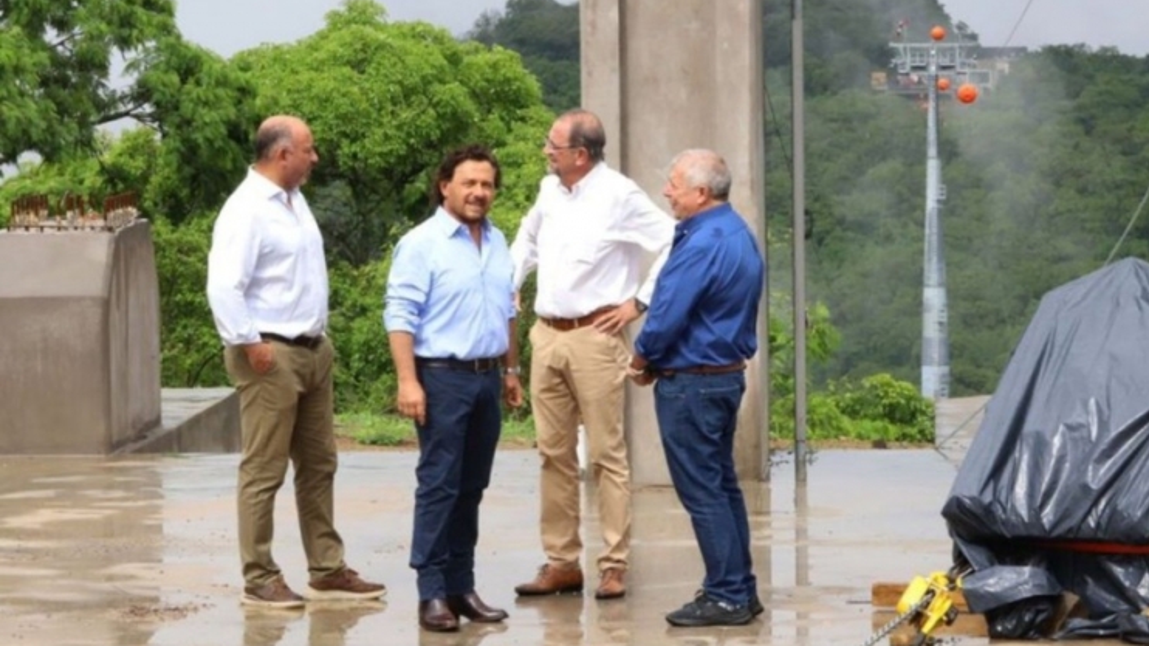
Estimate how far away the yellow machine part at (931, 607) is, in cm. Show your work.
Edges: (932, 572), (932, 636)
Actual size ~ 20.4 cm
Size in the image = 636 - 572 = 64 px
Focal length ~ 3820 px
Depth = focal length * actual size / size in the image = 3820 * 20.4 / 64 = 1217.6 cm
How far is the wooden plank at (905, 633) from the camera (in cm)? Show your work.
Edges: (870, 624), (986, 624)
Actual size ~ 37.8 cm
Size in the image = 986 - 870 = 116 px
Depth = focal length * actual size / size in the image = 3820 * 37.8 / 116 = 1244.8 cm
